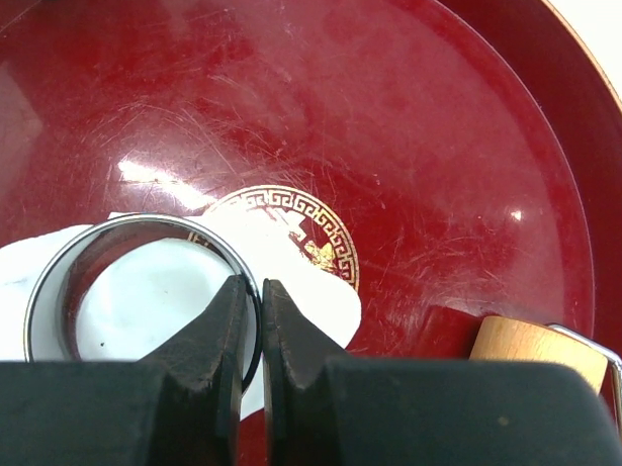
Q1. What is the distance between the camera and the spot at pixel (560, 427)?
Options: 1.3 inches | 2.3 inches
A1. 1.3 inches

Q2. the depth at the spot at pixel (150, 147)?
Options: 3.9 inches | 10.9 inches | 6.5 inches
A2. 6.5 inches

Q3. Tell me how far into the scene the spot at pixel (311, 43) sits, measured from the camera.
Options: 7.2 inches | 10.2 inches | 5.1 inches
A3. 7.2 inches

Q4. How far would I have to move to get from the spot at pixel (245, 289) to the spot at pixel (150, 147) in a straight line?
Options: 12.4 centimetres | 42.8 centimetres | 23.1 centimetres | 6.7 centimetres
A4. 6.7 centimetres

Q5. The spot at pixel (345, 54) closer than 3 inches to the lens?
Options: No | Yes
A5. No

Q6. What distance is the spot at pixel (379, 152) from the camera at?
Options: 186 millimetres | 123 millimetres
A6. 186 millimetres

